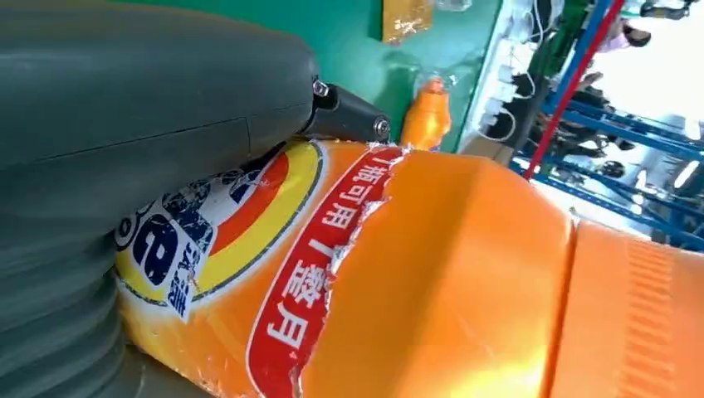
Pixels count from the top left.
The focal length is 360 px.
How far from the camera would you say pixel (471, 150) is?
Along the camera's viewing axis, pixel (471, 150) is 37.1 inches out.
